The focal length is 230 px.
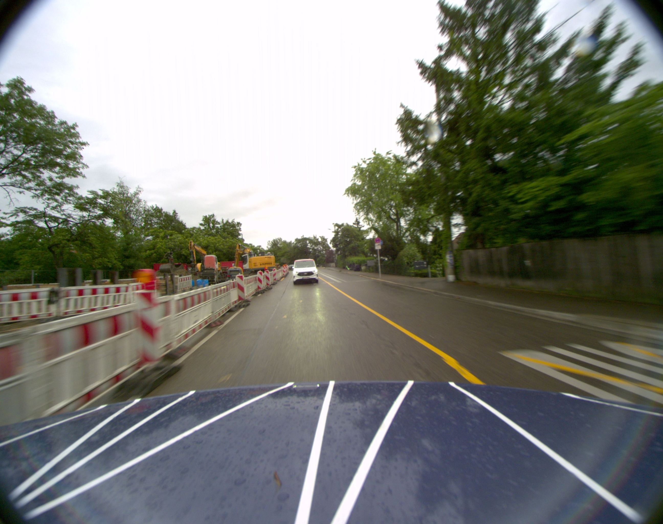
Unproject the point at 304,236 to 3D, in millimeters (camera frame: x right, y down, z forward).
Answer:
(-8802, -8780, 71768)

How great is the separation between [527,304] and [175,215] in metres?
46.6

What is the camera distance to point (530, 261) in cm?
821

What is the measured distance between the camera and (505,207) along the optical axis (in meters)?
7.41

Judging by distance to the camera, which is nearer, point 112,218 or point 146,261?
point 112,218

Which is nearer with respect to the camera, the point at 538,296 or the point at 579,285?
the point at 579,285

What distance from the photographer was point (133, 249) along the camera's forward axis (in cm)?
2633

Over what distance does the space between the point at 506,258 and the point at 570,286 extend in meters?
2.35

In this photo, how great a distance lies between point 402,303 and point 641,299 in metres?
5.77

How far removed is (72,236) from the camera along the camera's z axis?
2194 centimetres

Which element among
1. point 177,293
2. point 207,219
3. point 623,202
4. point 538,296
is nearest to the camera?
point 623,202

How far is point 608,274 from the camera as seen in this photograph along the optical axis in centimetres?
615

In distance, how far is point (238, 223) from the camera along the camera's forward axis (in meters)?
59.6

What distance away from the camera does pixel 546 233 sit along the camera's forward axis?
6.91 meters

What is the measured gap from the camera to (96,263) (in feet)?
69.6

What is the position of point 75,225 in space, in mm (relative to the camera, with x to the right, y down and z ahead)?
(-24389, -3746, 22042)

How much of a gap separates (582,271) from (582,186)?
241 centimetres

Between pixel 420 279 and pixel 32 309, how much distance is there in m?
18.5

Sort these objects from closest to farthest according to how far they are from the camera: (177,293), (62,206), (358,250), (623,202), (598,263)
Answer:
(623,202), (598,263), (177,293), (62,206), (358,250)

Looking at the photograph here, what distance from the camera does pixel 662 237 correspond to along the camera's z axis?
5180 millimetres

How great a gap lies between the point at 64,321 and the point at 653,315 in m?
16.4

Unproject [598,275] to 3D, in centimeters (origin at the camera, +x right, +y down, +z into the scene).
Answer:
(725, 29, 635)

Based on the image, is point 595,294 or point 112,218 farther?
point 112,218
